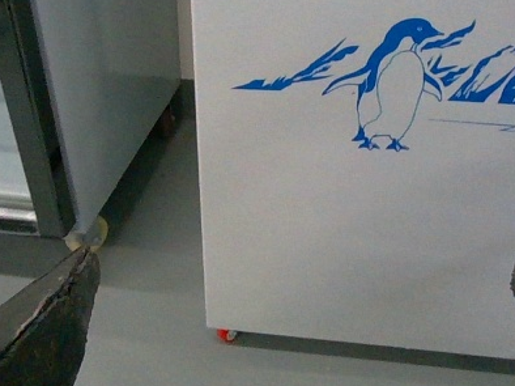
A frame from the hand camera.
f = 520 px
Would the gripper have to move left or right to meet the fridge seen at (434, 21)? right
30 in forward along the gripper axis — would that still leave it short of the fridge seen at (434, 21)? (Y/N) N
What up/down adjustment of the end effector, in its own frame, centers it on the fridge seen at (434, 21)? down: 1.7 in
